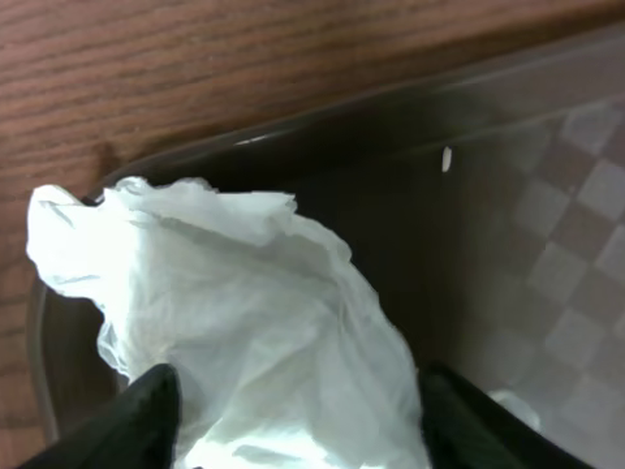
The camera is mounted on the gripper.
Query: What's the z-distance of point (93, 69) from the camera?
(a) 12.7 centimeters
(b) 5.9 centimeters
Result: a
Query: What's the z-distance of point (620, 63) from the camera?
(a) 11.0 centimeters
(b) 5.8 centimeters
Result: a
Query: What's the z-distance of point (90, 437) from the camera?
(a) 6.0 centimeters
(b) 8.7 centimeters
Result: a
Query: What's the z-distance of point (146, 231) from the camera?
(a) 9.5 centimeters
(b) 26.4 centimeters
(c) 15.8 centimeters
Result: a
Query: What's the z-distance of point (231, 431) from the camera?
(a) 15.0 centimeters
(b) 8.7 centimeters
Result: b
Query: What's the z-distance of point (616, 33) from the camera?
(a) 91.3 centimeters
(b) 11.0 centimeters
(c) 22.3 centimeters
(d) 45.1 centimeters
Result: b
